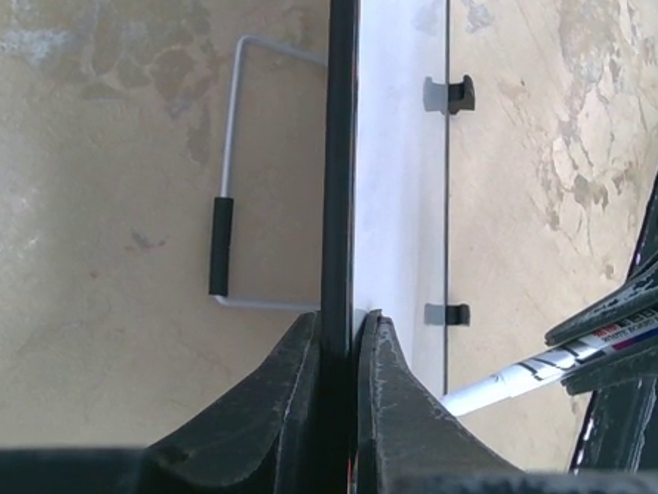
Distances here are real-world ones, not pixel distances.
line length the spot at pixel (8, 234) to the spot at pixel (18, 222) ... 0.3 inches
farther one between the spot at pixel (181, 318) and the spot at pixel (635, 363) ... The spot at pixel (181, 318)
the spot at pixel (8, 234) camera distance ... 12.0 inches
